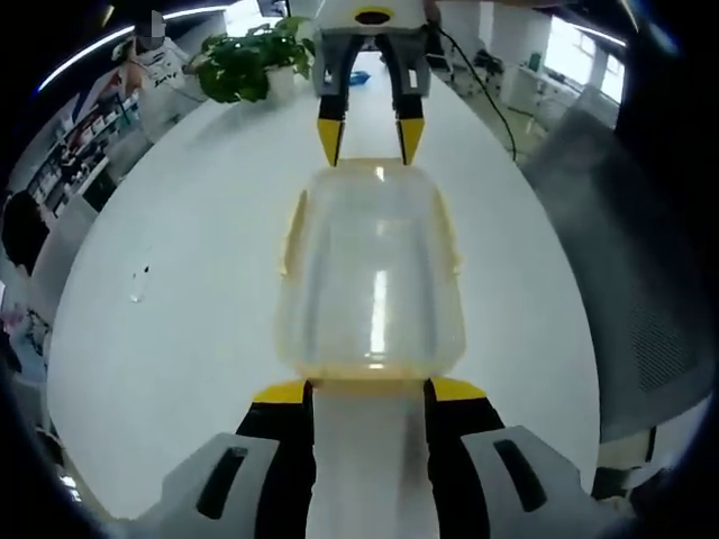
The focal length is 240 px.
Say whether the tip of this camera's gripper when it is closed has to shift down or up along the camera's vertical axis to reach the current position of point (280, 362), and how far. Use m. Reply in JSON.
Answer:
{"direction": "down", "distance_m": 0.030}

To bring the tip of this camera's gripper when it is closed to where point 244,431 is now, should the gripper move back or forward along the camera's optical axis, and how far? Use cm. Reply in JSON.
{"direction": "back", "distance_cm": 6.3}

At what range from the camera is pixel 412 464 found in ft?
0.439

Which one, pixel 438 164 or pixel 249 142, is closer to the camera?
pixel 438 164

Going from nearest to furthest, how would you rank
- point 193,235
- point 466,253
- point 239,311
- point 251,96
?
1. point 239,311
2. point 466,253
3. point 193,235
4. point 251,96

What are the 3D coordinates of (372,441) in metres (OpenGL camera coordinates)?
(0.005, -0.132, -0.147)

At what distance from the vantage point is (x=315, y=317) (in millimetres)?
201

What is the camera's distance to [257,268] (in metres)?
0.235

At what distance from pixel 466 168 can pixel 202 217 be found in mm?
405

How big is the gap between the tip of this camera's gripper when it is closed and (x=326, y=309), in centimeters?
8.9

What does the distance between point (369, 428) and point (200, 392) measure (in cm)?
16.2

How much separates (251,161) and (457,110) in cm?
48.2

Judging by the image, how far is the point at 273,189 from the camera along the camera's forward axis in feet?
1.001

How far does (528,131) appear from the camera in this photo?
2.123m

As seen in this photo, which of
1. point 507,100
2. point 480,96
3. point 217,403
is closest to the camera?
point 217,403

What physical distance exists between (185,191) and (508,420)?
0.573 m

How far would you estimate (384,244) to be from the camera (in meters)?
0.239

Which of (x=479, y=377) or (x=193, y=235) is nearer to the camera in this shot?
(x=479, y=377)

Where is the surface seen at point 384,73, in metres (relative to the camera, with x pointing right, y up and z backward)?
(0.071, 0.752, -0.686)

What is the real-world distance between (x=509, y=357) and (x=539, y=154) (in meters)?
0.348

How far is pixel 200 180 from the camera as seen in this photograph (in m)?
0.349

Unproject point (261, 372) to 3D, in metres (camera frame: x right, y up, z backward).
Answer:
(-0.091, -0.090, -0.179)

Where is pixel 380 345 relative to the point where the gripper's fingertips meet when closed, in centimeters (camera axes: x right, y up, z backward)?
(1.4, -1.2, -6.3)

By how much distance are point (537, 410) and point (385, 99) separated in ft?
2.175

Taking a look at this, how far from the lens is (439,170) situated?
31.3 centimetres

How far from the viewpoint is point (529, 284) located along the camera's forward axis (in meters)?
0.212

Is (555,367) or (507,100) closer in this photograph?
(555,367)
